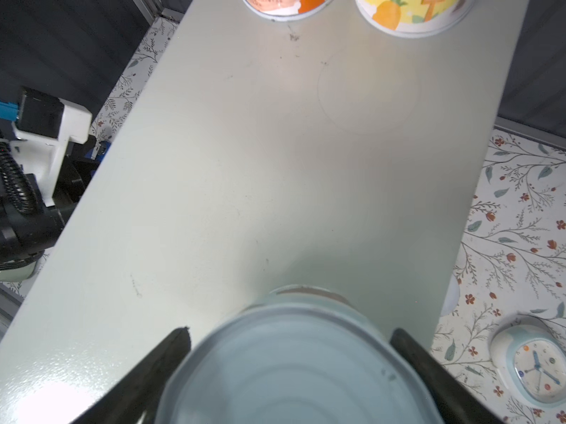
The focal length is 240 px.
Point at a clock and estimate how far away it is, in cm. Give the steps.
Pixel: (536, 371)
Edges: (504, 386), (561, 348)
Apparent span = sqrt((561 - 504)^2 + (386 - 348)^2) = 69 px
Actual span: about 10.2 cm
Depth = focal length * actual span / apparent span = 240 * 10.2 / 69 = 35.5 cm
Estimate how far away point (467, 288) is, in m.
0.43
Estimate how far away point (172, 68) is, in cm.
16.1
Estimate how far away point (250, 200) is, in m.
0.14
